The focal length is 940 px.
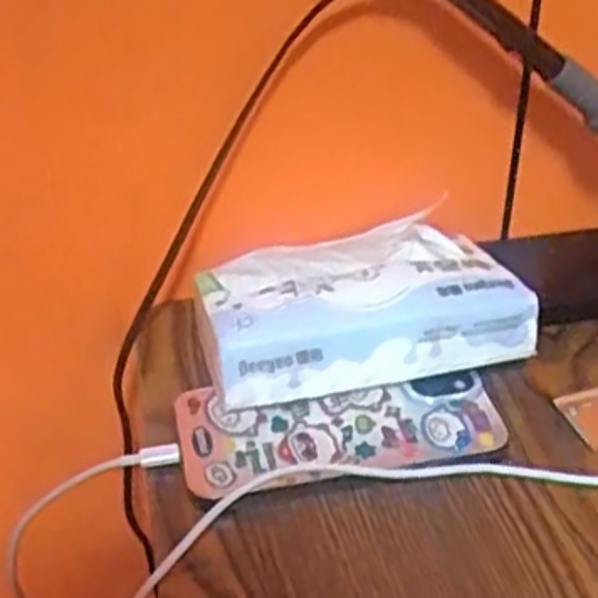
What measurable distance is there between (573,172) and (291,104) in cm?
16.4

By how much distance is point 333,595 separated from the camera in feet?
1.161

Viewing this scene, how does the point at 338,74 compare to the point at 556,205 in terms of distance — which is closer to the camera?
the point at 338,74

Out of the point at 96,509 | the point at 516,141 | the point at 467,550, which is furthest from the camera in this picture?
the point at 96,509

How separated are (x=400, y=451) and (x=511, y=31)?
0.201 m

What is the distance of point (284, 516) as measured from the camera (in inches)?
15.14

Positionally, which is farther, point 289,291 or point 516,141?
point 516,141

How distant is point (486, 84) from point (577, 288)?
11.6cm

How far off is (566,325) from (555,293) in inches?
0.79

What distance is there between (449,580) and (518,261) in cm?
20.6

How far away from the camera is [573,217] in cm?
51.7

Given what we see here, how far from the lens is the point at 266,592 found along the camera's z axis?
0.357 metres

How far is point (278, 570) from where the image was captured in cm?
36.4

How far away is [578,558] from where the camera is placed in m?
0.364

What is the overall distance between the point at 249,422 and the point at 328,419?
3.5cm

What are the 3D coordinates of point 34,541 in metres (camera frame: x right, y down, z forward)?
(-0.161, 0.148, 0.567)

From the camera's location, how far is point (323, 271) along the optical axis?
1.428 feet

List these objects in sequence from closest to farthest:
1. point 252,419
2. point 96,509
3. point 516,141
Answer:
point 252,419, point 516,141, point 96,509

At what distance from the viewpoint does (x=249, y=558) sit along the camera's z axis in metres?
0.369

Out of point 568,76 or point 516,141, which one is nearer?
point 568,76

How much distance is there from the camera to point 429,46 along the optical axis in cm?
43.3

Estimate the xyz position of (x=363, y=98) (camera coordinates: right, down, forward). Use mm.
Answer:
(30, -94, 443)

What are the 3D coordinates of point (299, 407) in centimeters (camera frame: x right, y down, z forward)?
(0.0, 4.9, 42.1)
